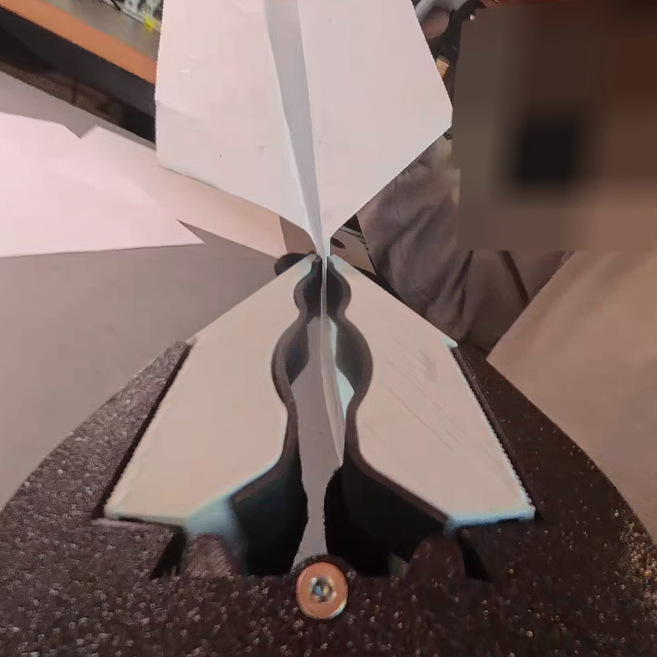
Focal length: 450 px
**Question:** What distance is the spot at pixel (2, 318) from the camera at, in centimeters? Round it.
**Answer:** Roughly 28 centimeters.

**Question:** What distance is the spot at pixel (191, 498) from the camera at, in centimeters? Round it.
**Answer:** Roughly 7 centimeters.

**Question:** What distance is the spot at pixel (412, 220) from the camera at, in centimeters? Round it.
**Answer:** Roughly 49 centimeters.

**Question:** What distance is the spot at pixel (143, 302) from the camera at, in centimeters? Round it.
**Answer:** Roughly 36 centimeters.

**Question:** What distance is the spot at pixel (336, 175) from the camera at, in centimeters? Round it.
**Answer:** Roughly 13 centimeters.

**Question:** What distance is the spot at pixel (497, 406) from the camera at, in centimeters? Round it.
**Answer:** Roughly 8 centimeters.

